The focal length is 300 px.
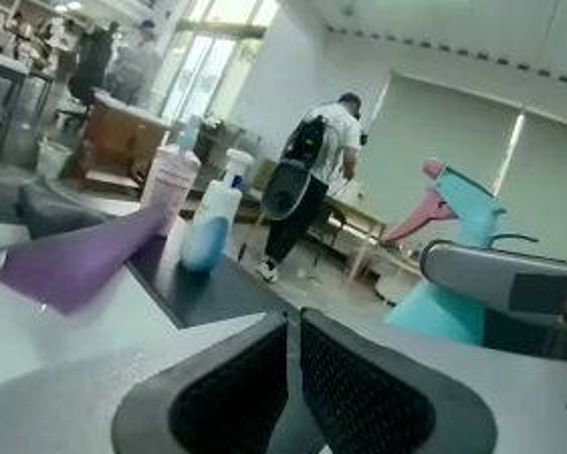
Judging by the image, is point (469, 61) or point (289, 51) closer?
point (469, 61)

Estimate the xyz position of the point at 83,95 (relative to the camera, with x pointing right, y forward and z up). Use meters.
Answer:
(-1.971, 2.470, 1.201)

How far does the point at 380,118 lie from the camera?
11.704 feet

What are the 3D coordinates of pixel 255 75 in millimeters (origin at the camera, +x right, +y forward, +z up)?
(-411, 3978, 2149)

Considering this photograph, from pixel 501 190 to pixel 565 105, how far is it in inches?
47.63

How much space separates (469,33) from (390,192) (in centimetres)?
201.4

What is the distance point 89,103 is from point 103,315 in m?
3.057

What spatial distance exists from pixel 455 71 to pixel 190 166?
12.329ft

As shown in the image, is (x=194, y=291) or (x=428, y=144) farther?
(x=428, y=144)

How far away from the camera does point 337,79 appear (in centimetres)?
369.1

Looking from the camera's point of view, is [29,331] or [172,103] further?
[172,103]

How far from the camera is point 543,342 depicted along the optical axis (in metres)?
0.153

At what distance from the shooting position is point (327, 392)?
0.325 ft

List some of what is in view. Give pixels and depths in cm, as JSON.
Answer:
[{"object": "spray bottle", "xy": [438, 313], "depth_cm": 17.5}]

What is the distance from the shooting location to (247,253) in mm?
2719

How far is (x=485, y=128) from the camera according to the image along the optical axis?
2.988m

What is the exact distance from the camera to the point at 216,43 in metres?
4.247

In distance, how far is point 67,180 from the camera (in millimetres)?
2099
